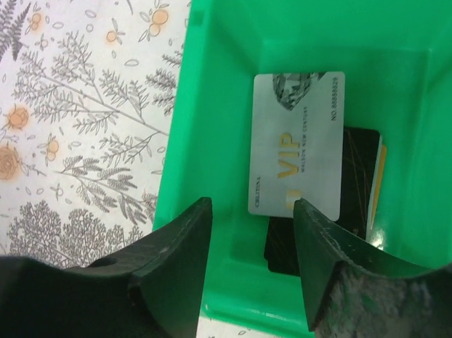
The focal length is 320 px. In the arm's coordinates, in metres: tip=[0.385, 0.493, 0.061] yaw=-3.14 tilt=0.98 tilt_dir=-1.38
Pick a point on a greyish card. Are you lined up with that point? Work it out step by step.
Greyish card: at (299, 99)
Spot straight below the gripper: (270, 203)
Offset right in the image ≈ 0.018 m
Offset up in the image ≈ 0.062 m
Image right, in the arm's axes = (cos(yaw), sin(yaw)) = (cos(-3.14), sin(-3.14)) = (-1.000, -0.002)
Image up, in the arm's axes = (-sin(yaw), cos(yaw)) = (0.002, -1.000)
Move = offset right × image right + offset up × image up = 0.018 × (-1.000, -0.002) + 0.062 × (0.002, -1.000) = (-0.018, -0.062) m
New position = tip + move = (0.385, 0.493) + (-0.018, -0.062) = (0.367, 0.431) m
Length of the move = √((-0.018)² + (-0.062)²) = 0.065 m
Lined up (within 0.02 m)? 0.065 ≥ 0.02, so no
